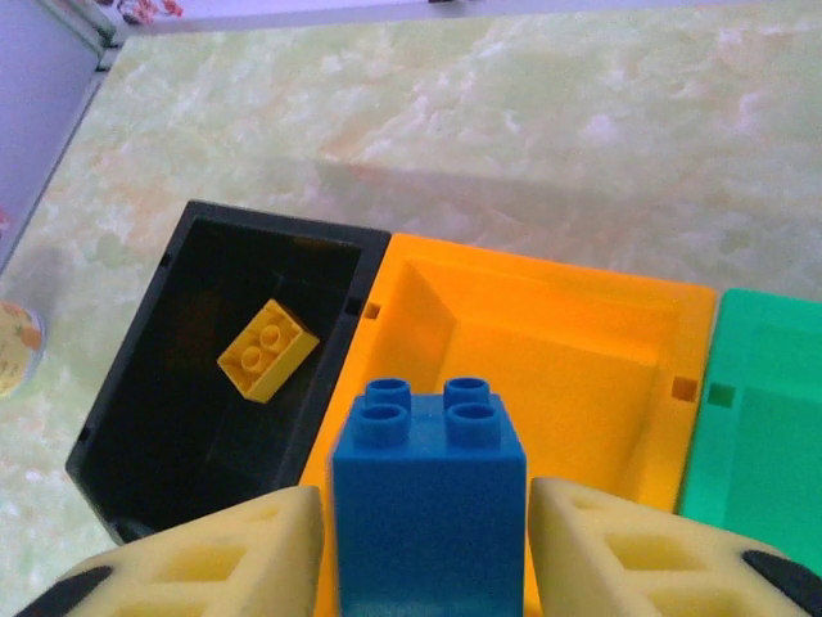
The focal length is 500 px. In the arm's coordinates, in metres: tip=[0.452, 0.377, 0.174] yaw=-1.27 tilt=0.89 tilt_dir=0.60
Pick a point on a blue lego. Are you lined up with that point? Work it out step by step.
Blue lego: pixel (429, 465)
Spot straight below the gripper: (424, 505)
Gap right in the image ≈ 0.007 m
Gap up in the image ≈ 0.005 m
Image right, in the arm's axes = (cos(yaw), sin(yaw)) = (cos(-1.27), sin(-1.27)) = (0.296, -0.955)
Image up, in the arm's axes = (-sin(yaw), cos(yaw)) = (0.955, 0.296)
Move = gap right · image right + gap up · image up = 0.007 · (0.296, -0.955) + 0.005 · (0.955, 0.296) = (0.007, -0.005) m
New position = tip + move = (0.452, 0.377) + (0.007, -0.005) = (0.459, 0.372) m
Distance to move = √(0.007² + (-0.005)²) = 0.009 m
Lined up (within 0.02 m)? 0.009 < 0.02, so yes
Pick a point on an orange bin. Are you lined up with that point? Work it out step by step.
Orange bin: pixel (592, 354)
Spot straight below the gripper: (424, 505)
Gap right in the image ≈ 0.032 m
Gap up in the image ≈ 0.069 m
Image right, in the arm's axes = (cos(yaw), sin(yaw)) = (cos(-1.27), sin(-1.27)) = (0.296, -0.955)
Image up, in the arm's axes = (-sin(yaw), cos(yaw)) = (0.955, 0.296)
Move = gap right · image right + gap up · image up = 0.032 · (0.296, -0.955) + 0.069 · (0.955, 0.296) = (0.075, -0.010) m
New position = tip + move = (0.452, 0.377) + (0.075, -0.010) = (0.527, 0.367) m
Distance to move = √(0.075² + (-0.010)²) = 0.076 m
Lined up (within 0.02 m)? 0.076 ≥ 0.02, so no
